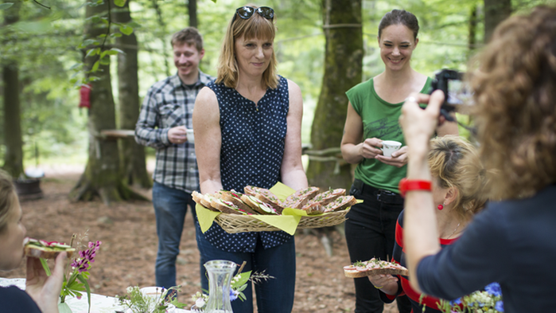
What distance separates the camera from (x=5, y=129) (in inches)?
391

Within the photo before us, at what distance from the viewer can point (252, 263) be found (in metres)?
2.29

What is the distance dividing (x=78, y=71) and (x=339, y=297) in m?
3.03

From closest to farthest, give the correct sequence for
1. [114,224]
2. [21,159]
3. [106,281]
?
1. [106,281]
2. [114,224]
3. [21,159]

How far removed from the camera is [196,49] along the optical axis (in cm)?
367

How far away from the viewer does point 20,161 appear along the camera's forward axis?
9.96 m

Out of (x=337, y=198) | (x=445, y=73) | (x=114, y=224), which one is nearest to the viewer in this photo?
(x=445, y=73)

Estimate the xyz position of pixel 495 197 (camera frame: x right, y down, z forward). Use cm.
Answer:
(61, 11, 117)

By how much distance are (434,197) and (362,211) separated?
64 cm

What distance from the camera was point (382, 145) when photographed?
7.77 ft

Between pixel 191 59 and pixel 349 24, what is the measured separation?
2059mm

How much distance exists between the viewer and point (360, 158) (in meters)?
2.68

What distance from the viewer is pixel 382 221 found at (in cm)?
252

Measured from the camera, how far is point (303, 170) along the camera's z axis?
243 centimetres

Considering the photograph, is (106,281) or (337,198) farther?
(106,281)

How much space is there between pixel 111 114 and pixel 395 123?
6.26 meters

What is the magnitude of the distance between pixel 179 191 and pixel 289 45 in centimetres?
978

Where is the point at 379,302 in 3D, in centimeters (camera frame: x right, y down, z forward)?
(62, 89, 255)

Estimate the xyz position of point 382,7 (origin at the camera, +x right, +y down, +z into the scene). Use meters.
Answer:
(3.40, -4.85, 13.55)

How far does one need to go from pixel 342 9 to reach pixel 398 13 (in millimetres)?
2532

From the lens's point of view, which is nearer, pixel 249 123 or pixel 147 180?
pixel 249 123

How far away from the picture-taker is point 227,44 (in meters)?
2.21

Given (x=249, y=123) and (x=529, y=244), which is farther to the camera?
(x=249, y=123)
